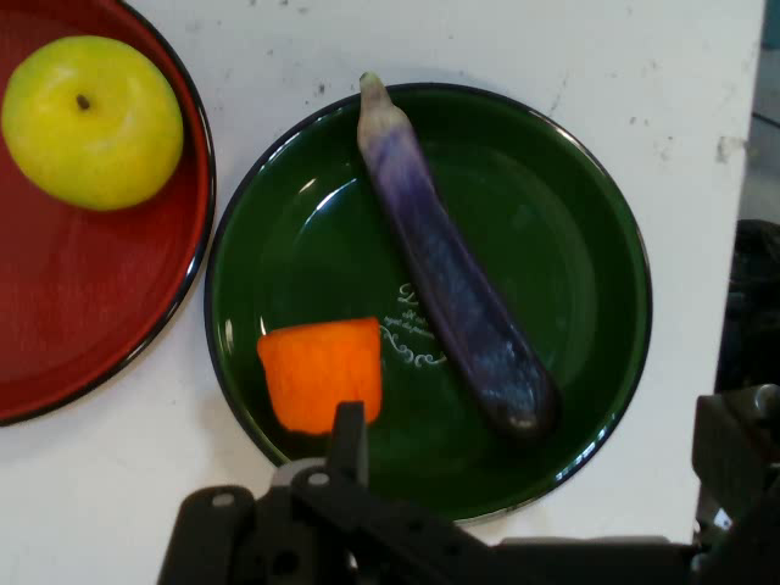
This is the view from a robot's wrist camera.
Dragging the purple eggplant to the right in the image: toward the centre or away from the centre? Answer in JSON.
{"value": "away from the centre"}
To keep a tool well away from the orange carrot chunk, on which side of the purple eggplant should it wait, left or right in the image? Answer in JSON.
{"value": "right"}
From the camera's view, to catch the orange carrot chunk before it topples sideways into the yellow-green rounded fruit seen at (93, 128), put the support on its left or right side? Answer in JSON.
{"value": "left"}
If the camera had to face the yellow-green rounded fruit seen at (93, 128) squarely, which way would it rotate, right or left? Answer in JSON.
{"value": "left"}
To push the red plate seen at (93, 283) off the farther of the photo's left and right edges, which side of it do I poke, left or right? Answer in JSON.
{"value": "left"}
